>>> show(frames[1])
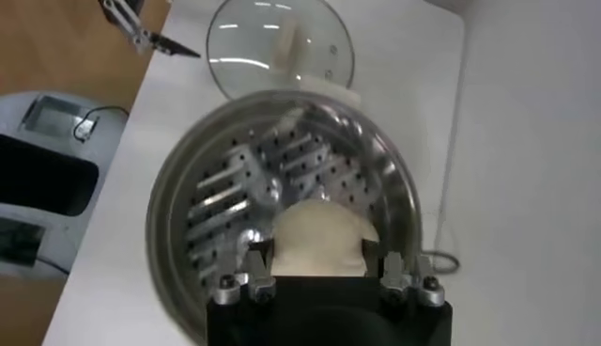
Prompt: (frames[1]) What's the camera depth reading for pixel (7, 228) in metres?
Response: 0.890

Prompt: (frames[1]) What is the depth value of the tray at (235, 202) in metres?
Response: 0.391

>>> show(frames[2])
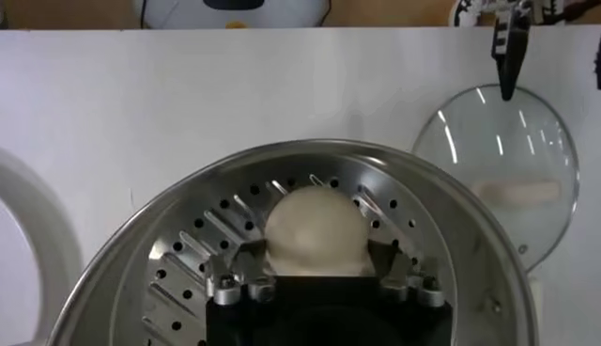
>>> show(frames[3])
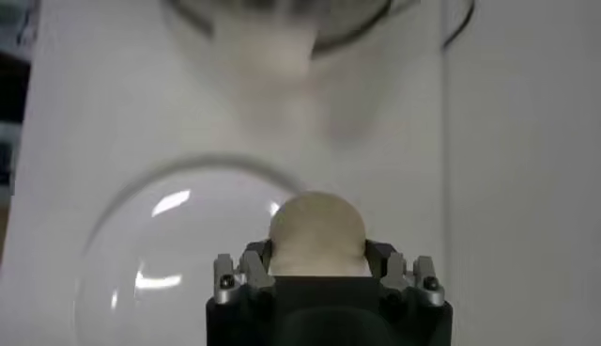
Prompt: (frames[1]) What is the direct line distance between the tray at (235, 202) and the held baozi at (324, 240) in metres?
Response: 0.195

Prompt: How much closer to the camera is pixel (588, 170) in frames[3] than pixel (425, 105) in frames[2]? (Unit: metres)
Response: 0.128

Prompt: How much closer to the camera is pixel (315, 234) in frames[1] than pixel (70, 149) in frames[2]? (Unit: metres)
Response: 0.107

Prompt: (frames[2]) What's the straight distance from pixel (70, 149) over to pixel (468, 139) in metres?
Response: 0.498

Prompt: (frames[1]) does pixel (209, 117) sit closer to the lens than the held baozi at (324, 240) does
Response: no

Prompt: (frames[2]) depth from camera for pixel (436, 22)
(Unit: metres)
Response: 1.156

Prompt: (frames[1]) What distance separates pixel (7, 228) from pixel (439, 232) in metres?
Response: 1.164

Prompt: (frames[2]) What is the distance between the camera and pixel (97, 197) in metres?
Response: 0.341

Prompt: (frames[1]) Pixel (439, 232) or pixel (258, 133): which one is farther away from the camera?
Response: pixel (439, 232)

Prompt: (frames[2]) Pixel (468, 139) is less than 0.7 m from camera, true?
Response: yes

